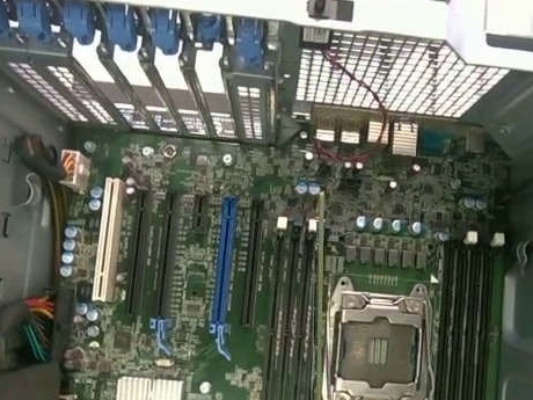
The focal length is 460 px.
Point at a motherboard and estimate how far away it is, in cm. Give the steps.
Position in the image: (263, 288)
Edges: (75, 324), (500, 314)
Size in pixels = sqrt((500 - 75)^2 + (324 - 314)^2) = 425 px
Actual size ≈ 30.7 cm
Depth = focal length * actual size / size in pixels = 460 * 30.7 / 425 = 33.2 cm
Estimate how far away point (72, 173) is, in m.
0.303
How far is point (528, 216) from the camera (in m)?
0.316
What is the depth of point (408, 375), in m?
0.329
